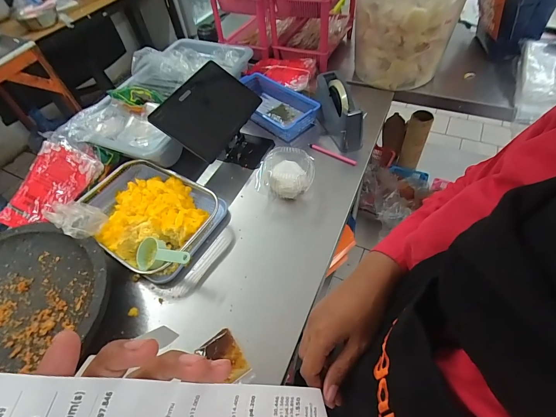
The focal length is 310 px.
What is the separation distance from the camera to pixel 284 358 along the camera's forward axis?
0.488 metres

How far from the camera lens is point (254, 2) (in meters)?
0.867

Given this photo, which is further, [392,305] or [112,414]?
[392,305]

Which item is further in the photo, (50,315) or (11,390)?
(50,315)

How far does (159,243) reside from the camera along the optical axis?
58.9cm

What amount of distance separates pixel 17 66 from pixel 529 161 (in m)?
1.762

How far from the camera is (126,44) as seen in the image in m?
2.214

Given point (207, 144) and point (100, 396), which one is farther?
point (207, 144)

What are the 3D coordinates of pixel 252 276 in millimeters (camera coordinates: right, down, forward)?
(-49, 128, 581)

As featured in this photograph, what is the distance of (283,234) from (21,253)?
49.6cm

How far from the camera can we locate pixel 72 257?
0.558 meters

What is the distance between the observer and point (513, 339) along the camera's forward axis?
143 millimetres

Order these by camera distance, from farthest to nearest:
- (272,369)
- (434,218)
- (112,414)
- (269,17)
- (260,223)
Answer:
(269,17)
(260,223)
(272,369)
(434,218)
(112,414)

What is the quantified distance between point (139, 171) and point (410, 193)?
1.148m

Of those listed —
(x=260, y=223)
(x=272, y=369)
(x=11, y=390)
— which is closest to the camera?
(x=11, y=390)

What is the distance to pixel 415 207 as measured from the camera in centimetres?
129.4

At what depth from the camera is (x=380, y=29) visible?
2.621 feet

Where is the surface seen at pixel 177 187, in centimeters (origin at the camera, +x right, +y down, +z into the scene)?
(-22.0, -4.6, 67.0)

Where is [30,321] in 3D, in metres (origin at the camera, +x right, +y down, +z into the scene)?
(-0.412, 0.188, 0.512)

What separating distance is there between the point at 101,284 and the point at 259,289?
267 millimetres

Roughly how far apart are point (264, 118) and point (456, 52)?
80.2 centimetres

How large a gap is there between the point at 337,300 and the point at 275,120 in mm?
595

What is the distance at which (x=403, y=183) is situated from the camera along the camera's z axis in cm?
141.1
